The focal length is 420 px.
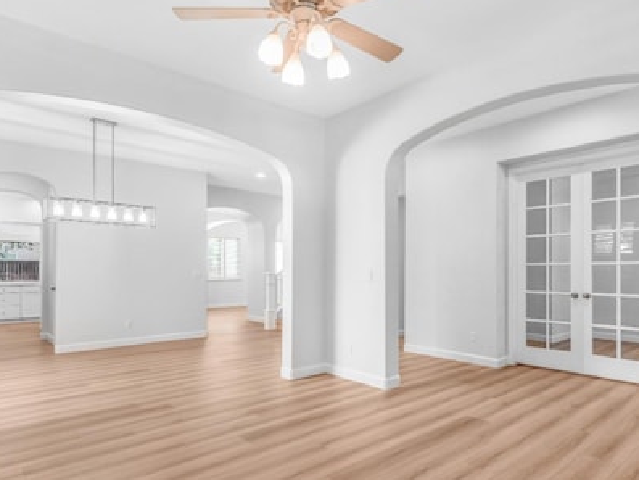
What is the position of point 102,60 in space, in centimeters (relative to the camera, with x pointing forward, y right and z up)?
(371, -174, 143)

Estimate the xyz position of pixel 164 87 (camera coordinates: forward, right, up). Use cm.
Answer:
(404, -136, 134)

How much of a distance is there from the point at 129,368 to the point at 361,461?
3907 mm

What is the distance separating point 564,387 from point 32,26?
5615 mm

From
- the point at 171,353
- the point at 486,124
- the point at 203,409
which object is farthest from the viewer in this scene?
the point at 171,353

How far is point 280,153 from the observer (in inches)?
190

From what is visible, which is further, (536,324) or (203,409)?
(536,324)

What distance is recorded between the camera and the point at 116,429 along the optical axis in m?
3.30

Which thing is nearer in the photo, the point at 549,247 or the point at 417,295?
the point at 549,247

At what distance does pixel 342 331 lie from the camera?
4.80 metres

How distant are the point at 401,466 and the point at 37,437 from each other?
2.68m

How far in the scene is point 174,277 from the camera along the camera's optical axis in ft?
25.4

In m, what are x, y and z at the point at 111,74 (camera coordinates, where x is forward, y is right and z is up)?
(3.75, -1.68, 1.34)

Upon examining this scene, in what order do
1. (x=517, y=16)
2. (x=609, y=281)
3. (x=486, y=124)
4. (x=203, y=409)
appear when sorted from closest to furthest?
(x=517, y=16), (x=203, y=409), (x=609, y=281), (x=486, y=124)

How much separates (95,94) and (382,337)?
3.34m

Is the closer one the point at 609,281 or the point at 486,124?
the point at 609,281

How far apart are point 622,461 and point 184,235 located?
7.09m

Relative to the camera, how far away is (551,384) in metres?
4.20

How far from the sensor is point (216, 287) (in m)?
13.5

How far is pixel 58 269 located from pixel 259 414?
15.6 ft

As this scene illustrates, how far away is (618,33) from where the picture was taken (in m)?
2.70

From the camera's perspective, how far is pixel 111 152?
22.6 feet

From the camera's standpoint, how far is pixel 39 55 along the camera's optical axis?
3.44 metres
